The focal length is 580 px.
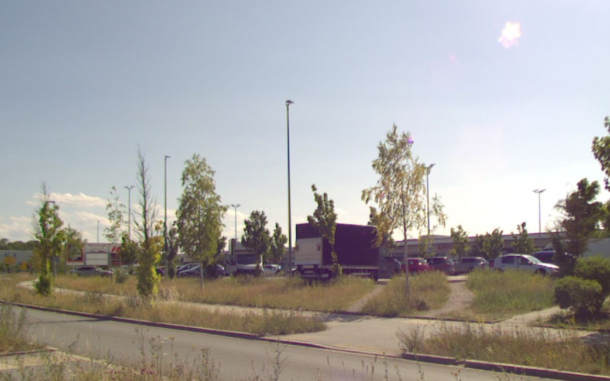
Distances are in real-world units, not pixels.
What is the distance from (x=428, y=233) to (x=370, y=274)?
44.6 ft

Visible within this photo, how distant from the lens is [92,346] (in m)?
11.7

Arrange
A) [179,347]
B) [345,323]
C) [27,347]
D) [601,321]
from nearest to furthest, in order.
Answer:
[27,347] → [179,347] → [601,321] → [345,323]

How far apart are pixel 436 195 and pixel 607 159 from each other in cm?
609

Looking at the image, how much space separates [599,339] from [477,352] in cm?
375

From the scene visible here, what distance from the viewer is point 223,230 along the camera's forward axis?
30.3 m

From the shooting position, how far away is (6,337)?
33.3 feet

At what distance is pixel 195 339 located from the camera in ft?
43.2

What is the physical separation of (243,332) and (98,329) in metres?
4.53

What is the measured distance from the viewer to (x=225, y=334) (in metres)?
13.7

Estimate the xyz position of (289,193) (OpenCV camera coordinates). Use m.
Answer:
(-0.89, 0.20, 34.89)

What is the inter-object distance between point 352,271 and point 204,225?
8904mm

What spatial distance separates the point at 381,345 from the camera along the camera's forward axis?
1158 centimetres

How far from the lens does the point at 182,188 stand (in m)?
30.3

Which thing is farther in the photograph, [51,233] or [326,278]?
[326,278]

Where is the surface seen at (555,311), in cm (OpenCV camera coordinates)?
(765, 356, 1711)

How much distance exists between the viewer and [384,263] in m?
34.8

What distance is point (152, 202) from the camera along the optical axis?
65.3ft

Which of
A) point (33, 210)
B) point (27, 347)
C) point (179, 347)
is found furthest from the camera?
point (33, 210)

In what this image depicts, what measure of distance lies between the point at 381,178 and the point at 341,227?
11404 mm

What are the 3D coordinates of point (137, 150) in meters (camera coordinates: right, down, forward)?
(-5.56, -1.25, 20.22)

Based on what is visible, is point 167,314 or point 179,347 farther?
point 167,314

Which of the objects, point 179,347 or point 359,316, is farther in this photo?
point 359,316
